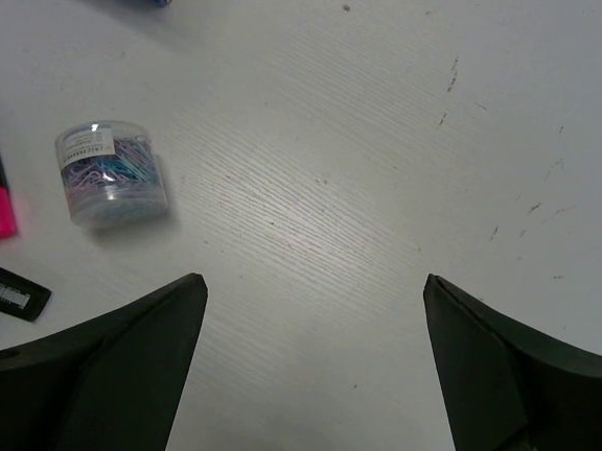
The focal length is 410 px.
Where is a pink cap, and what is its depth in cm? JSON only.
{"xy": [7, 229], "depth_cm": 27.6}
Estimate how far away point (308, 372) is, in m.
0.296
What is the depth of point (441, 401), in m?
0.305
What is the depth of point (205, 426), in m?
0.282
